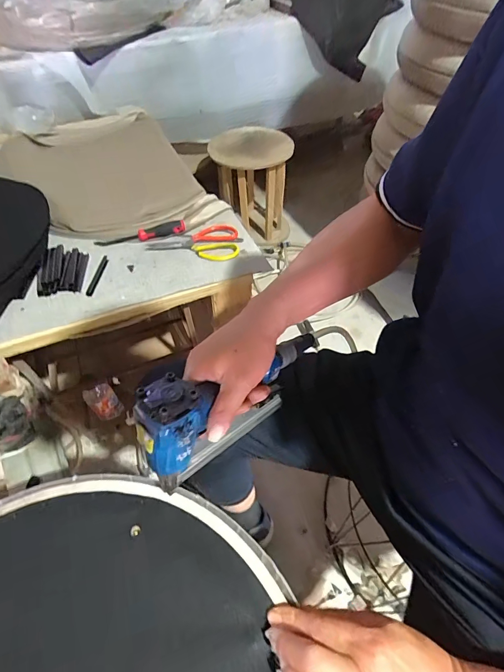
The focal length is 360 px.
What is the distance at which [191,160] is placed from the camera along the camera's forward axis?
1505 millimetres

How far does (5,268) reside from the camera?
1269mm

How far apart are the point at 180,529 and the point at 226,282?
45.5 cm

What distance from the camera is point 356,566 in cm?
83.7

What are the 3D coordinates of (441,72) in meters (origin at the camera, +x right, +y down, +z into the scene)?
(0.423, -0.588, 0.804)

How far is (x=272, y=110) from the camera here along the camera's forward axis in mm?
1402

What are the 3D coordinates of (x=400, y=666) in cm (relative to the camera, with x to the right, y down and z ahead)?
(11.6, 25.8, 28.2)

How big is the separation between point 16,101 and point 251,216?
2.882ft

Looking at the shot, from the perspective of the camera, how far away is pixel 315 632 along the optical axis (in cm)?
30.7

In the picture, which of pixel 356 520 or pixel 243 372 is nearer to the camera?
pixel 243 372

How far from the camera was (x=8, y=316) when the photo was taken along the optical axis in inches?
26.33

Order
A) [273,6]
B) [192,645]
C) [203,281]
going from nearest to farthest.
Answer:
1. [192,645]
2. [203,281]
3. [273,6]

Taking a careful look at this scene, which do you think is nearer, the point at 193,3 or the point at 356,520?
the point at 356,520

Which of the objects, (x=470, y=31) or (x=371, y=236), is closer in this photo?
(x=371, y=236)

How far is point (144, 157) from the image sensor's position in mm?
1321

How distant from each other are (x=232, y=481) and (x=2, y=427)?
417 millimetres

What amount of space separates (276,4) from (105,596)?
5.576 ft

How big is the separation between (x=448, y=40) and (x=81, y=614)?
3.778 feet

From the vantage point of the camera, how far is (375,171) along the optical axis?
114.6cm

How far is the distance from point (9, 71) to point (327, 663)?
1.530m

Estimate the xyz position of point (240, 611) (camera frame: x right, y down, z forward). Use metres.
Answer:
(-0.011, 0.263, 0.344)

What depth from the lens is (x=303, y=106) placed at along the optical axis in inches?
57.87

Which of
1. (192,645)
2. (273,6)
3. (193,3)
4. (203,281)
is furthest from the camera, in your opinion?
(273,6)
